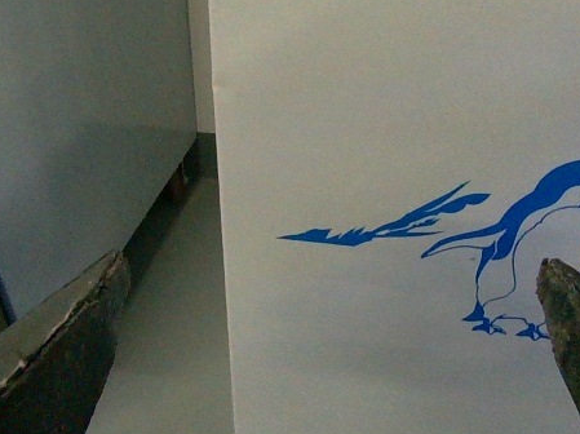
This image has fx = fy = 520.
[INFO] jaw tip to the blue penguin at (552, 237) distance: 9 in
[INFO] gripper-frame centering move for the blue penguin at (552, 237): 5 in to the right, then 4 in down
